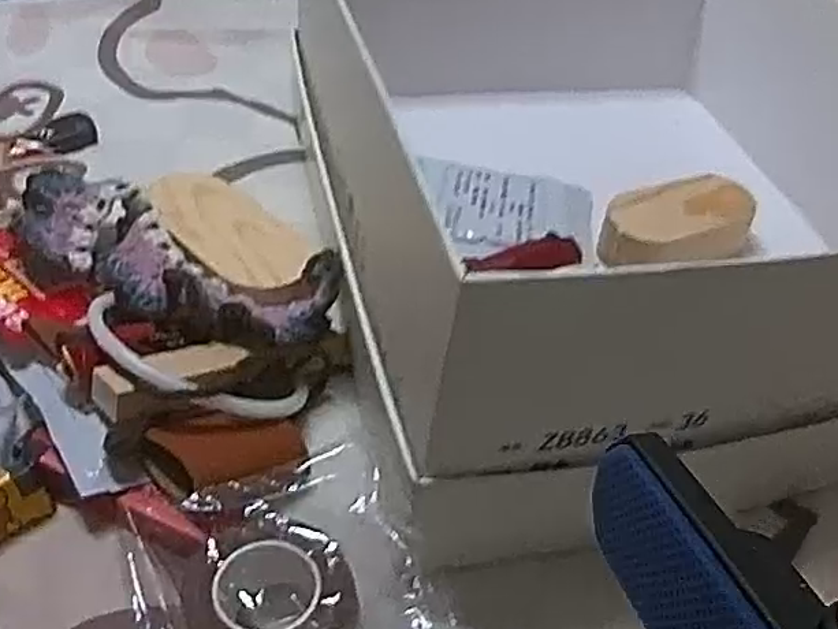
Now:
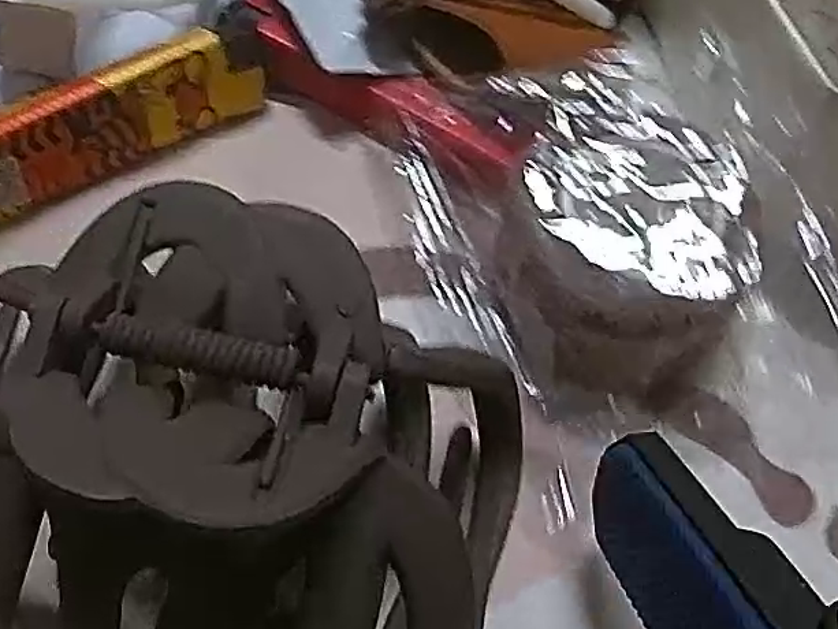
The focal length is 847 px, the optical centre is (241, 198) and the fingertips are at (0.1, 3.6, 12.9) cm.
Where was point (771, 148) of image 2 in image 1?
[385, 516]
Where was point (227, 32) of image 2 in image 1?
[18, 467]
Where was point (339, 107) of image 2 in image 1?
[100, 509]
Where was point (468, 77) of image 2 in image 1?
[178, 486]
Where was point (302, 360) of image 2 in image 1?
out of view
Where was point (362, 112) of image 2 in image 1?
[114, 514]
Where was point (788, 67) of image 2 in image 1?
[397, 454]
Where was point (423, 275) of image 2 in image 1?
[139, 628]
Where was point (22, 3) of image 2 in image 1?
out of view
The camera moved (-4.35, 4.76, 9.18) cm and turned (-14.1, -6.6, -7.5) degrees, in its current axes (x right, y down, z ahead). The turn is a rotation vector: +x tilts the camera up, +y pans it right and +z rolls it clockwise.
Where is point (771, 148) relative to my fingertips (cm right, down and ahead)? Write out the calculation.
Match in image 1: (385, 516)
Lens distortion: too large to triangulate
Depth ≈ 14.6 cm
Right of the camera ≈ 10.7 cm
Down from the camera ≈ -1.0 cm
From the fingertips = (right, down, depth) − fingertips = (10.7, -1.0, 14.6) − (0.1, 3.6, 12.9) = (10.6, -4.6, 1.7) cm
Between the fingers? no
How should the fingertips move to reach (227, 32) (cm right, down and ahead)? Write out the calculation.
Match in image 1: (18, 467)
Lens distortion: too large to triangulate
Depth ≈ 17.3 cm
Right of the camera = (x − centre x) × depth ÷ focal length = (227 − 241) × 17.3 ÷ 847 = -0.3 cm
Down from the camera = (y − centre y) × depth ÷ focal length = (32 − 198) × 17.3 ÷ 847 = -3.4 cm
From the fingertips = (right, down, depth) − fingertips = (-0.3, -3.4, 17.3) − (0.1, 3.6, 12.9) = (-0.4, -7.0, 4.4) cm
Between the fingers? no
